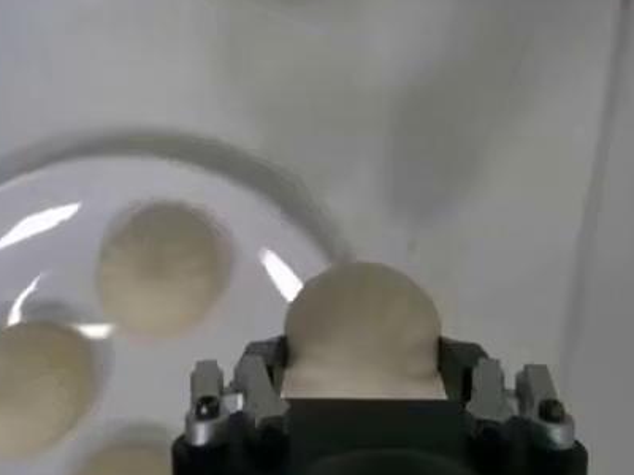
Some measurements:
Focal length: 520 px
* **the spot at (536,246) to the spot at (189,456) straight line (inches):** 16.2
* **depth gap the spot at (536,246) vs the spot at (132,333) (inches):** 2.6
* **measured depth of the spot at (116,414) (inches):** 16.1
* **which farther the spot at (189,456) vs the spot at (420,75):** spot at (420,75)
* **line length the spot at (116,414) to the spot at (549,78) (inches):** 18.8
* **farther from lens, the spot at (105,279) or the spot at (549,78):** spot at (549,78)
